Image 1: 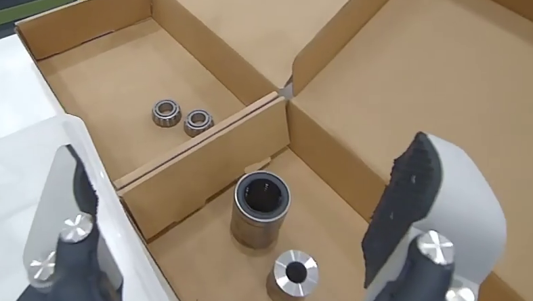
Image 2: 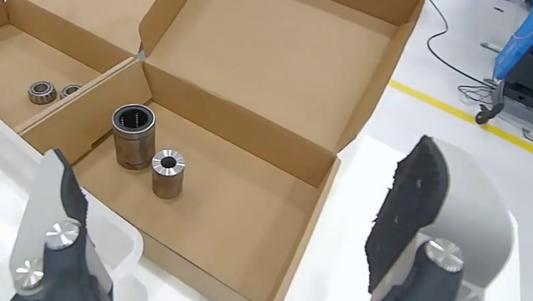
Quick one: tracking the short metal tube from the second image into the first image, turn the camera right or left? Right
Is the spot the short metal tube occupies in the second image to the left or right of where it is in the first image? Left
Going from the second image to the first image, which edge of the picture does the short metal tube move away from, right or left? Left
